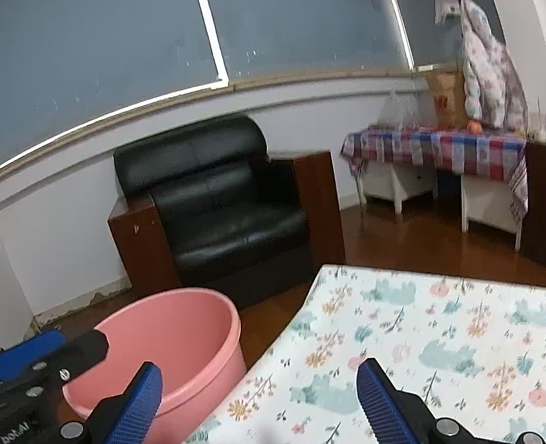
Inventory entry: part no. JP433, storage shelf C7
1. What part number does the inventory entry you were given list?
JP433
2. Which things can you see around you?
I can see a black armchair, a pink tub, a surface with a printed cover, a table with a plaid cloth, a brown box and windows.
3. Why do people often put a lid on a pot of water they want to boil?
To trap heat so it boils faster
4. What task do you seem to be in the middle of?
Unclear; the gripper holds nothing visible
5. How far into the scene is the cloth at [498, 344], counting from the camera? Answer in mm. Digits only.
241
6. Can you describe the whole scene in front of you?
I see a room with a white wall, a reddish-brown floor and a row of windows. A black padded armchair with wooden sides stands by the wall, and a pink tub is in front of it. A surface with a floral and animal print is close to me, and a table with a plaid cover is farther back.
